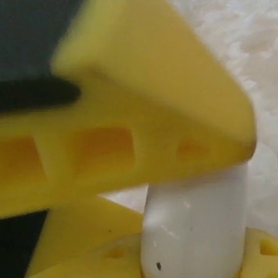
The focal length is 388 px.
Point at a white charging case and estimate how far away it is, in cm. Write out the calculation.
Location: (193, 235)
Edges: (140, 245), (243, 249)
Size in the image = sqrt((243 - 140)^2 + (249 - 245)^2) = 103 px
Real size: about 1.9 cm
Depth = focal length * real size / size in the image = 388 * 1.9 / 103 = 7.2 cm
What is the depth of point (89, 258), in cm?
7.8
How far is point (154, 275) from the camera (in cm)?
7.0
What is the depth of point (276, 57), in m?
0.341
